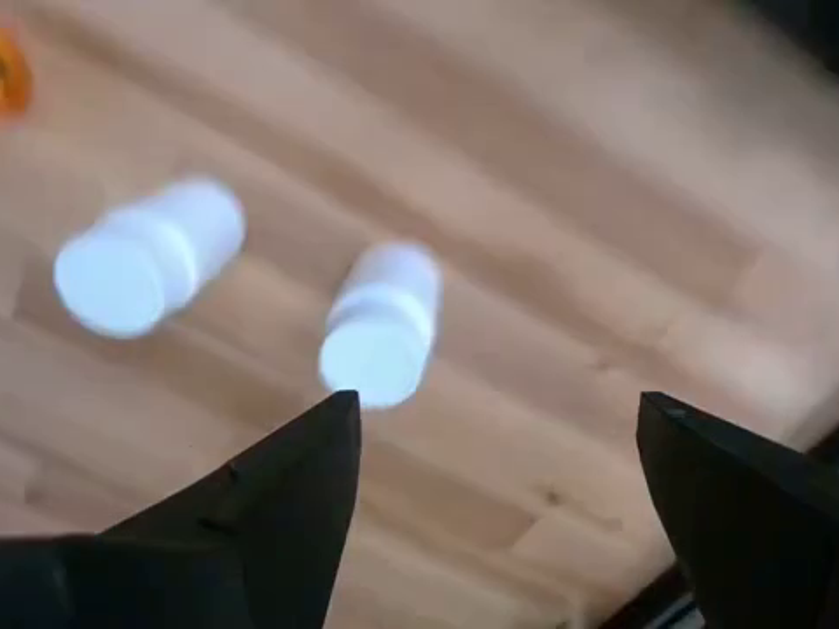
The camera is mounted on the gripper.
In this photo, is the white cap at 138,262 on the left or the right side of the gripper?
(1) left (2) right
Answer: 1
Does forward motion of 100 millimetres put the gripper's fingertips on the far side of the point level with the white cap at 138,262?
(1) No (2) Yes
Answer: 2
